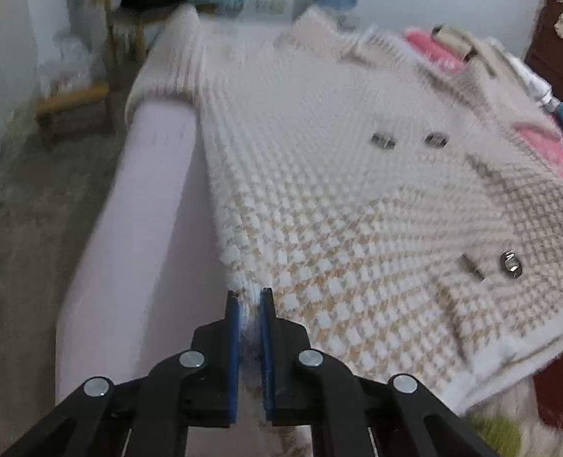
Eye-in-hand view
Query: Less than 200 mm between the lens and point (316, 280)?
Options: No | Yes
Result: Yes
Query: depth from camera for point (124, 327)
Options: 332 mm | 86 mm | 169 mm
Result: 169 mm
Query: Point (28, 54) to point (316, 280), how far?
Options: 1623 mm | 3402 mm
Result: 1623 mm
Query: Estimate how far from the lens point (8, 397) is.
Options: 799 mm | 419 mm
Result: 419 mm
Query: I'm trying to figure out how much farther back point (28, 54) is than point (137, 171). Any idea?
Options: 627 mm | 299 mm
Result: 627 mm
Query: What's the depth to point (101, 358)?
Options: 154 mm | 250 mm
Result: 154 mm
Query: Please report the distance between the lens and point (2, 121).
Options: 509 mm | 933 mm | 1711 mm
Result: 933 mm
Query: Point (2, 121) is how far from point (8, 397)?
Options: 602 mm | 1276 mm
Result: 1276 mm
